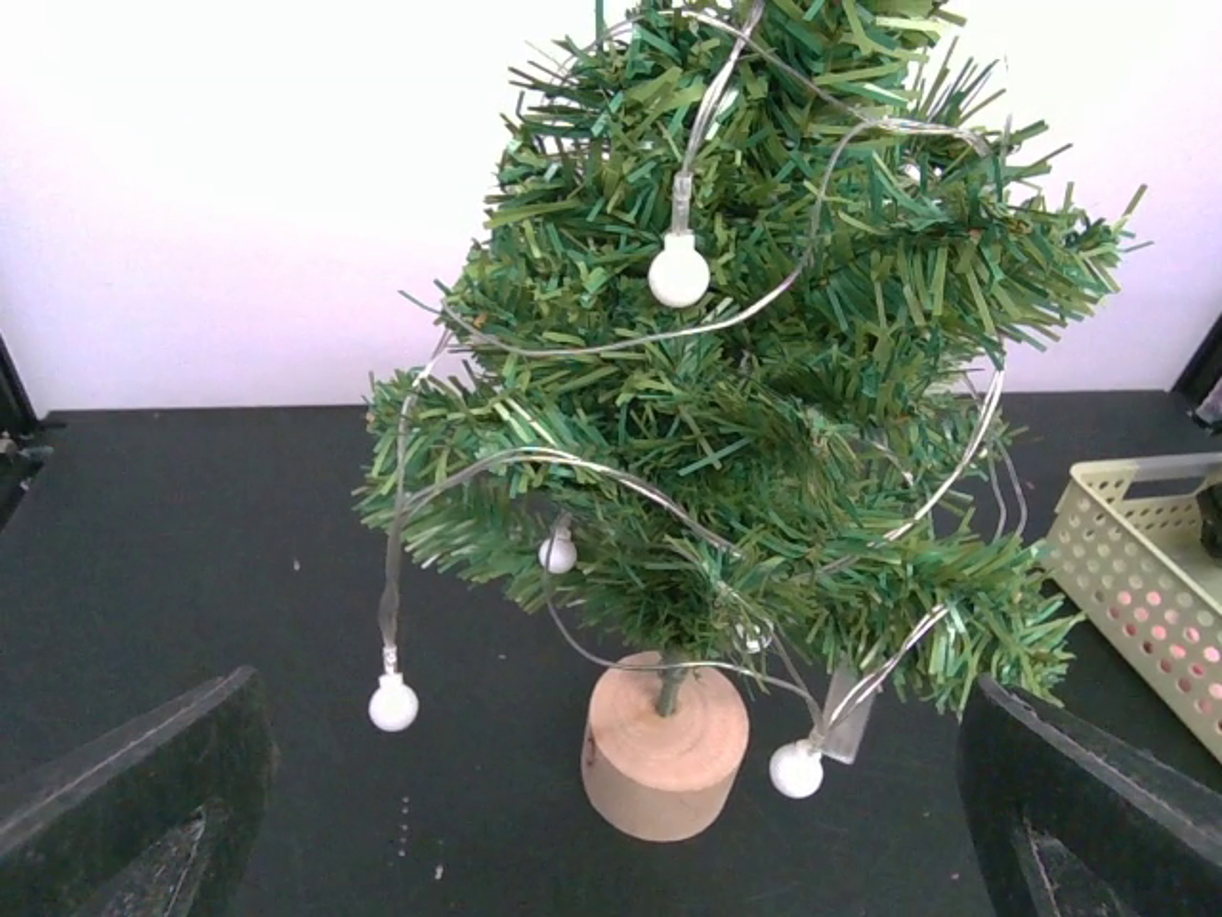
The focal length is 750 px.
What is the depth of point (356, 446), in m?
0.60
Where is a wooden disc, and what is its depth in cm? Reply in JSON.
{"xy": [655, 772], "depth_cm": 35.1}
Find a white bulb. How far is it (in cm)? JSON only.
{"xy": [676, 272], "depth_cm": 18.6}
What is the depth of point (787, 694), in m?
0.45
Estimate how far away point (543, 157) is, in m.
0.18
